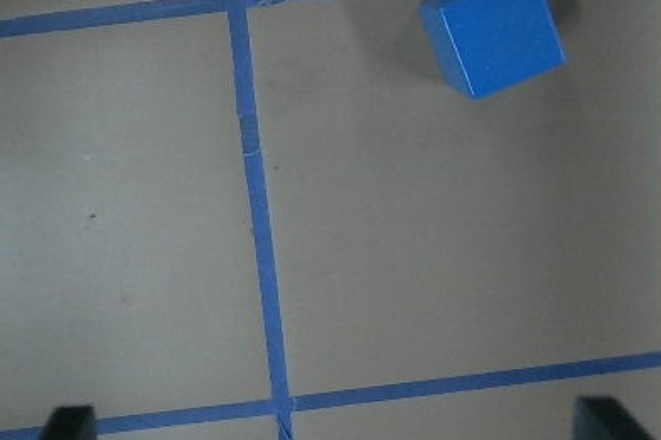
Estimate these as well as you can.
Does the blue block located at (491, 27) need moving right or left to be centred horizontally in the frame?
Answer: left
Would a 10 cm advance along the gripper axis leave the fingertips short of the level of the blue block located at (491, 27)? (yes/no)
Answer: Yes.
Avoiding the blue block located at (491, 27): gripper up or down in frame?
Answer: down
